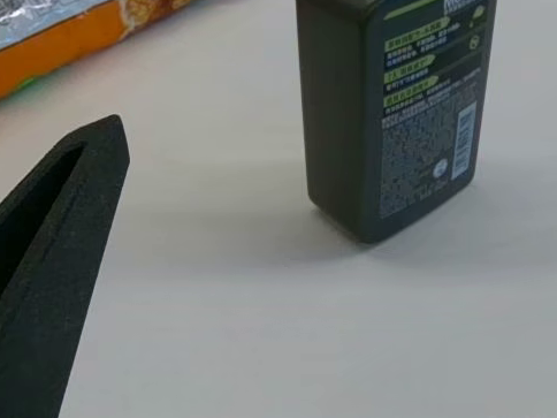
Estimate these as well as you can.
[request] what depth is the surface at (9, 320) at
Reply in plain English.
[reply] The camera is 9.0 cm from the surface at (9, 320).
[request] How far is the surface at (556, 302) from where the picture was taken? Reply in plain English.
[reply] Looks like 25.6 cm.
[request] From this vantage point, how far off is the surface at (235, 165)? Reply in plain English.
[reply] I'd estimate 32.2 cm.
[request] What depth would a depth sensor at the camera report for the surface at (130, 333)? Reply in plain English.
[reply] Approximately 27.0 cm.
[request] 80 cm — is the surface at (187, 118) closer than that to the camera?
[reply] Yep.
[request] Find the difference in distance from the camera, the surface at (139, 179) versus the surface at (83, 167). Reply in plain English.
[reply] Approximately 20.6 cm.
